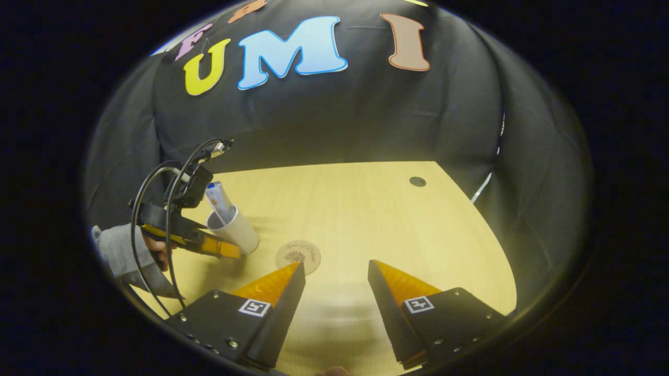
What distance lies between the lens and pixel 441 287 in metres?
0.214

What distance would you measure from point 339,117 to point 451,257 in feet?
1.735

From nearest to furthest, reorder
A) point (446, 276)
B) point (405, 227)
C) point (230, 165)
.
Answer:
1. point (446, 276)
2. point (405, 227)
3. point (230, 165)

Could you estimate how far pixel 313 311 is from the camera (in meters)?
0.210

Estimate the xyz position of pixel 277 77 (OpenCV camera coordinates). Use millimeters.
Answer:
(-183, -411, 385)

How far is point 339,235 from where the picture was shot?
34.9 cm

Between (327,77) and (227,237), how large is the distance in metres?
0.533

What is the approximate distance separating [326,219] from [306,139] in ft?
1.070

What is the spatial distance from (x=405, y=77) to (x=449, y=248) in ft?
1.812

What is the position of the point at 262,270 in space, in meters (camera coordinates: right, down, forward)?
(-0.146, 0.177, 0.279)

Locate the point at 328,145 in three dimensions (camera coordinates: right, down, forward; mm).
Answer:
(-24, -183, 557)

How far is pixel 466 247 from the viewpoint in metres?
0.268

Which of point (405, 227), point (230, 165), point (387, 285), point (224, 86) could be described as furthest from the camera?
point (230, 165)

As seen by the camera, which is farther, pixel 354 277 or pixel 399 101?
pixel 399 101

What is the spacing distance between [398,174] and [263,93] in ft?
1.790

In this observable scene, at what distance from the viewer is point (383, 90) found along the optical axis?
40.9 cm

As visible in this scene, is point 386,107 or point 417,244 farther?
point 386,107

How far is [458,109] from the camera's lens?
1.310 ft

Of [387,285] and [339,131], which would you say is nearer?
[387,285]

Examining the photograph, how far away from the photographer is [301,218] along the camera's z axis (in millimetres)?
400

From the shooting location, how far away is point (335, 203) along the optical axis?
43.5 cm

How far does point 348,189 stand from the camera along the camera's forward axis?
1.566ft

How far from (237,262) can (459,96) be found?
856 millimetres
